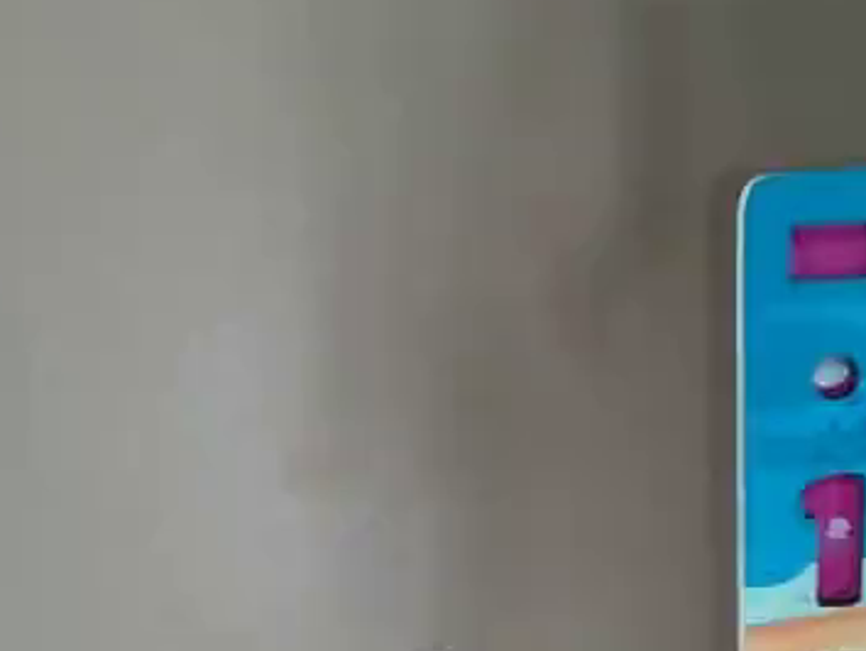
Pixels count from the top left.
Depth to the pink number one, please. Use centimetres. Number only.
25
